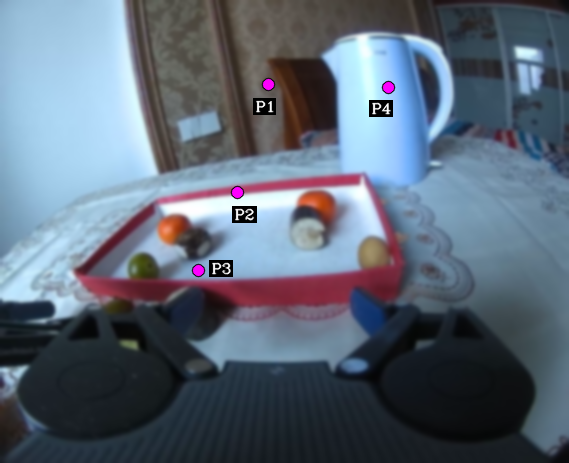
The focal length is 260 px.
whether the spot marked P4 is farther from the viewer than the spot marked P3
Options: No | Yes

Yes

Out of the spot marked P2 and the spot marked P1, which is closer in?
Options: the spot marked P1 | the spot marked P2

the spot marked P2

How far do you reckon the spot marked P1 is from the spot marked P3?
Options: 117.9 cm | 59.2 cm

117.9 cm

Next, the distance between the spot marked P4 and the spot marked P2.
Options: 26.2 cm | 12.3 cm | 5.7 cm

26.2 cm

